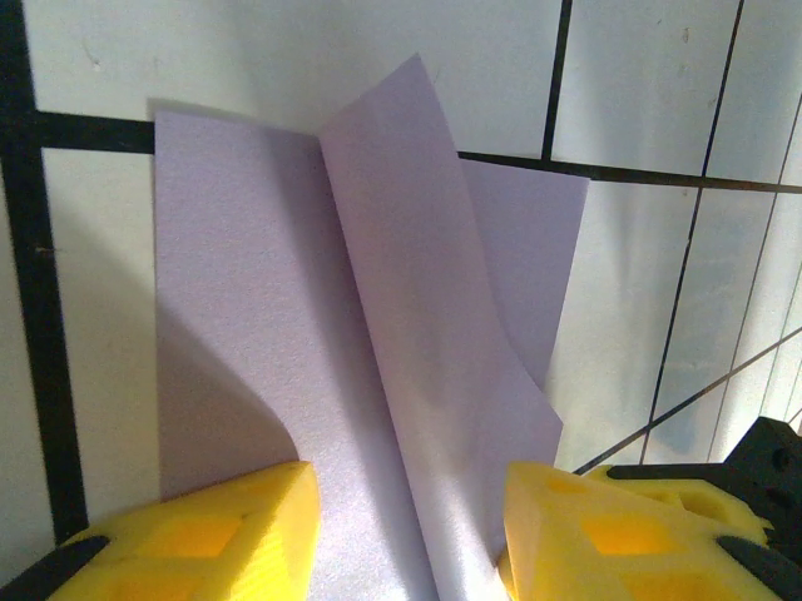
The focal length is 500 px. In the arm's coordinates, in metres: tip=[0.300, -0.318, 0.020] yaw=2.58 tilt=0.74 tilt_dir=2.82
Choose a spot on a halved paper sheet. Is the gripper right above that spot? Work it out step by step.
Halved paper sheet: at (469, 412)
Going straight down, the gripper lands at: (368, 456)
Error right in the image: about 0.027 m
Error up in the image: about 0.002 m
Image right, in the arm's axes = (cos(yaw), sin(yaw)) = (cos(2.58), sin(2.58)) = (-0.846, 0.533)
Image up, in the arm's axes = (-sin(yaw), cos(yaw)) = (-0.533, -0.846)
Move = error right * image right + error up * image up = 0.027 * (-0.846, 0.533) + 0.002 * (-0.533, -0.846) = (-0.024, 0.013) m
Target = tip + move = (0.300, -0.318) + (-0.024, 0.013) = (0.276, -0.305) m
Distance to move = sqrt((-0.024)^2 + 0.013^2) = 0.027 m
Lined up (within 0.02 m)? 0.027 >= 0.02, so no
